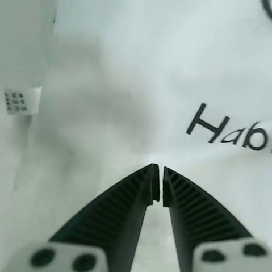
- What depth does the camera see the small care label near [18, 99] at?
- 6.4 in
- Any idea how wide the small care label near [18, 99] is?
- 0.8 in
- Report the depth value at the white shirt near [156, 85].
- 6.6 in
